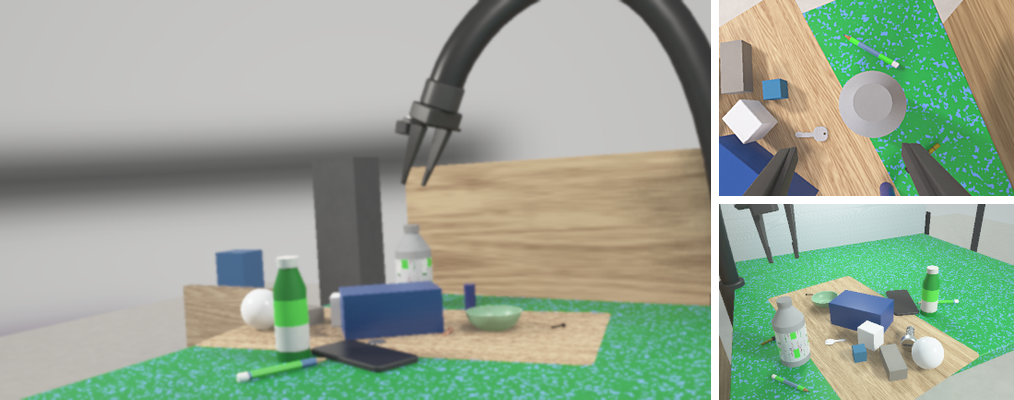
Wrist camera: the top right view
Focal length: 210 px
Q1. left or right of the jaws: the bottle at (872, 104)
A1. Right.

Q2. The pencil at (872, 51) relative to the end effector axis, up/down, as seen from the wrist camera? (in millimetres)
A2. Up 11 millimetres.

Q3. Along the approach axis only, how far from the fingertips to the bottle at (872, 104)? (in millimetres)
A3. Approx. 74 millimetres.

